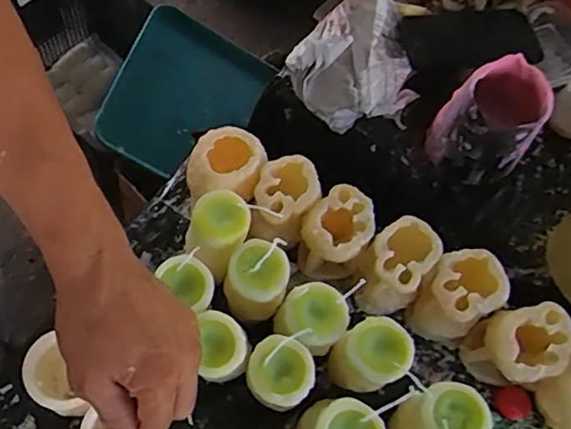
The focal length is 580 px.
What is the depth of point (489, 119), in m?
0.567
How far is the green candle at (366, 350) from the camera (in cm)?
48.4
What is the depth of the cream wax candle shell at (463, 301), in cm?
54.4
